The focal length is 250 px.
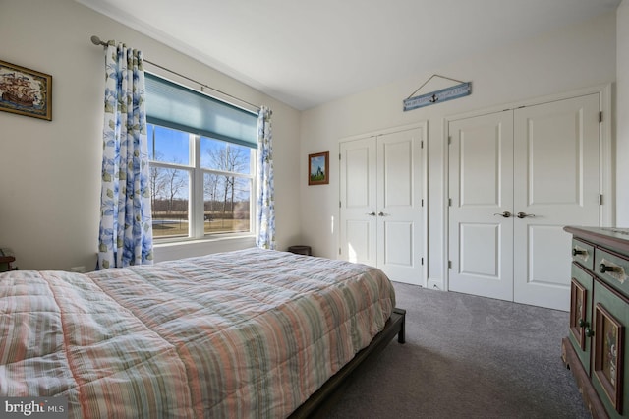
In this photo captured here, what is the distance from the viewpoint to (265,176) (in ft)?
12.2

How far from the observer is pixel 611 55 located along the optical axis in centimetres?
228

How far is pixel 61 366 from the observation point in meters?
0.62

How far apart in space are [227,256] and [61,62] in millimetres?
2120

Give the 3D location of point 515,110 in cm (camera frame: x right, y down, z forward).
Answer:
(216, -106, 269)

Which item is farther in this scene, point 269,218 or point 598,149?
point 269,218

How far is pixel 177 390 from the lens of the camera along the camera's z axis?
659mm

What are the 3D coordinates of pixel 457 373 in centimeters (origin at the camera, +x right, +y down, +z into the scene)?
(89, 102, 156)

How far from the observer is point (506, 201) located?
2734mm

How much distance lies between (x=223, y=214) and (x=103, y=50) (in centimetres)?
204

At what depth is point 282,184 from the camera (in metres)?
4.20

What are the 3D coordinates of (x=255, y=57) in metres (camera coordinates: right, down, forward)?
(-0.71, -1.82, 2.99)

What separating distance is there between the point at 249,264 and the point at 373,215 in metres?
2.33

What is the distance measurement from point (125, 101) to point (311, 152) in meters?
2.69

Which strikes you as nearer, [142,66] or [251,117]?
[142,66]

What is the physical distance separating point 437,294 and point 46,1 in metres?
4.61

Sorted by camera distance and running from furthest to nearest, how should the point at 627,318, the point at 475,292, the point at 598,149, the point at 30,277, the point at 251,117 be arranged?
the point at 251,117 > the point at 475,292 > the point at 598,149 > the point at 30,277 > the point at 627,318

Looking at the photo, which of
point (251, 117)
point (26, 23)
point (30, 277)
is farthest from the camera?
point (251, 117)

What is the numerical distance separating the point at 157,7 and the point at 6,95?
137cm

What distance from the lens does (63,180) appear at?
2.09 metres

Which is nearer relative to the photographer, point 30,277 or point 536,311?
point 30,277

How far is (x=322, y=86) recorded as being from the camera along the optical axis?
3.67 metres

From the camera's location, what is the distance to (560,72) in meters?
2.49
